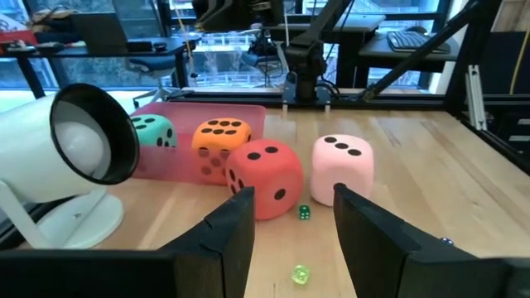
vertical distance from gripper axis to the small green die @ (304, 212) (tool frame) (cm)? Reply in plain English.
Roughly 14.7 cm down.
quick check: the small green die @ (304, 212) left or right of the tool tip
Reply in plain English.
Right for the small green die @ (304, 212).
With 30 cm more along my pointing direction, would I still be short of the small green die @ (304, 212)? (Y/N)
N
